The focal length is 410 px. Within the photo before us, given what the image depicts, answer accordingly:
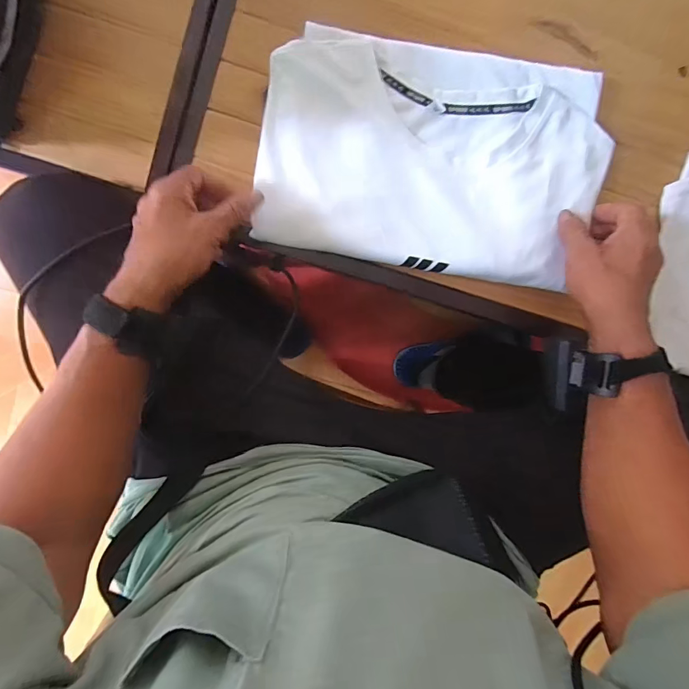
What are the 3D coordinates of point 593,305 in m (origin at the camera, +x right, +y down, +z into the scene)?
(0.217, -0.034, 0.360)

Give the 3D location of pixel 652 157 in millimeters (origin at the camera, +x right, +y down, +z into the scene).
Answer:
(335, -203, 449)

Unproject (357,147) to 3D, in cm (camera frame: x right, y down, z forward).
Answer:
(1.3, -19.7, 41.3)

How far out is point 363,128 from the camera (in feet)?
1.354

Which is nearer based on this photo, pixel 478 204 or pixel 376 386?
pixel 478 204

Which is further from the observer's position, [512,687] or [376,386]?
[376,386]

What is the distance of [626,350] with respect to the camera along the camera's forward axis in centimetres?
33.6

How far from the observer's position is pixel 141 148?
425 millimetres

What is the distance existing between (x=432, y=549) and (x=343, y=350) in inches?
20.95

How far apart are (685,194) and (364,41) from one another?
36.8 cm

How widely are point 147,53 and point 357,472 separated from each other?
463mm

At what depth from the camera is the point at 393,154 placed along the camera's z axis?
42.2 cm

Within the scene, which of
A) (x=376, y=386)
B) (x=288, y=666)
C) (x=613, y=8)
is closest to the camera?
(x=288, y=666)

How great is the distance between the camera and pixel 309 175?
412 mm

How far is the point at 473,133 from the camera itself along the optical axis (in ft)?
1.395

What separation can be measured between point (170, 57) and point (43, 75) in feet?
0.420

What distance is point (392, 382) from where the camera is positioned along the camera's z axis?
2.646ft

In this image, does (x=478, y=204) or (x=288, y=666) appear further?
(x=478, y=204)

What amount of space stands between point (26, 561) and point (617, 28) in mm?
729

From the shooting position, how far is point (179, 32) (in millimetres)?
416

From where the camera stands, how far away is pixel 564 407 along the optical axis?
0.395 metres

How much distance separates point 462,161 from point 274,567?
15.92 inches

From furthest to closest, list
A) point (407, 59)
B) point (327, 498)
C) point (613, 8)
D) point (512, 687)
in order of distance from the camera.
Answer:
point (613, 8) > point (407, 59) > point (327, 498) > point (512, 687)
